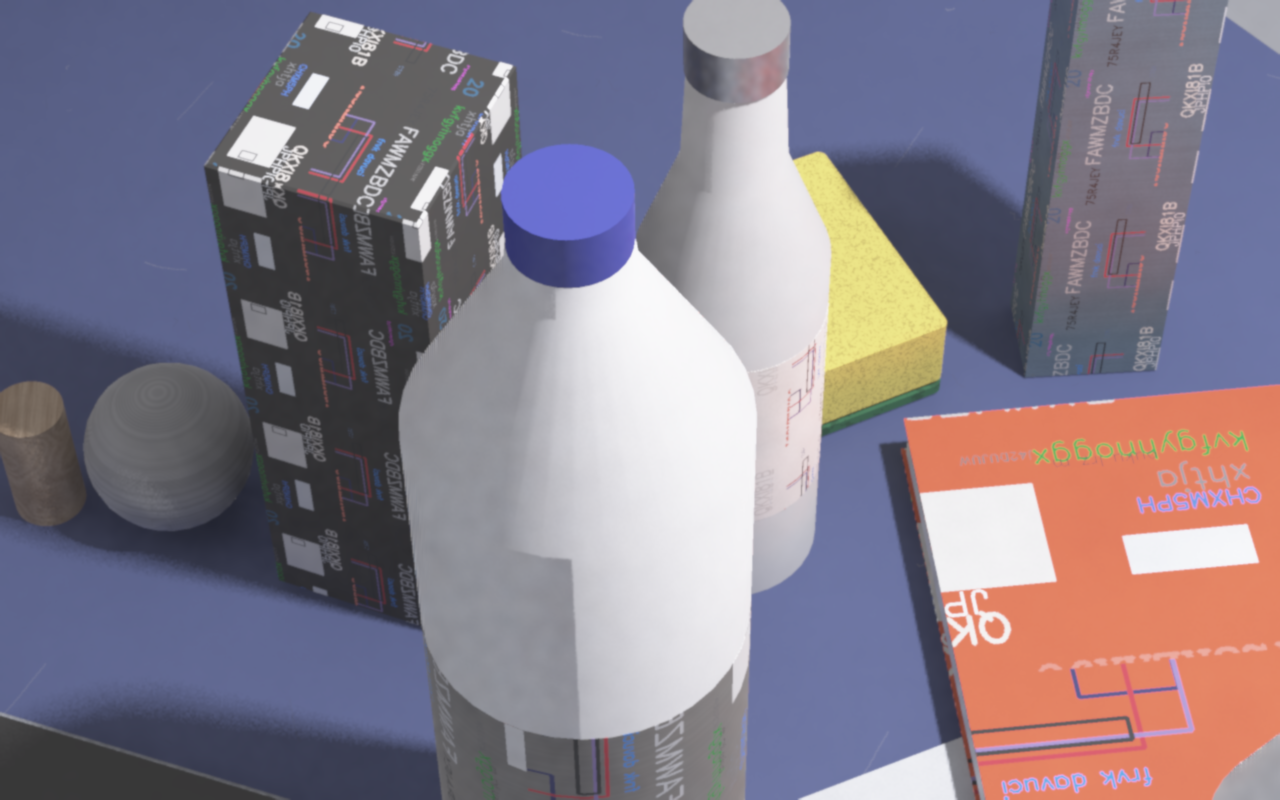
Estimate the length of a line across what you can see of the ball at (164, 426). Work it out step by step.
Physical span ≈ 5.6 cm
Edge pixels: (153, 364), (183, 528)
Apparent span = √((183 − 153)² + (528 − 364)²) = 167 px
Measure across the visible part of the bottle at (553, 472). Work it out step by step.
Physical span ≈ 8.5 cm
Edge pixels: (404, 472), (754, 472)
Apparent span = 754 − 404 = 350 px
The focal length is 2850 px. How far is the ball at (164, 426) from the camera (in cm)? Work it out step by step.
Depth = focal length × physical span / apparent span = 2850 × 5.6 / 167 = 95.6 cm
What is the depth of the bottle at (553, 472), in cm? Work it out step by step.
Depth = focal length × physical span / apparent span = 2850 × 8.5 / 350 = 69.2 cm
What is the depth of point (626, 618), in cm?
69.5
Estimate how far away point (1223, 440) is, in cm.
97.1
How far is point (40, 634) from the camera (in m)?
0.948
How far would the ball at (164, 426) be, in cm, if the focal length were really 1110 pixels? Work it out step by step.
Depth = focal length × physical span / apparent span = 1110 × 5.6 / 167 = 37.2 cm
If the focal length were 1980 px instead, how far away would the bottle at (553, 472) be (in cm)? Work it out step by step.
Depth = focal length × physical span / apparent span = 1980 × 8.5 / 350 = 48.1 cm
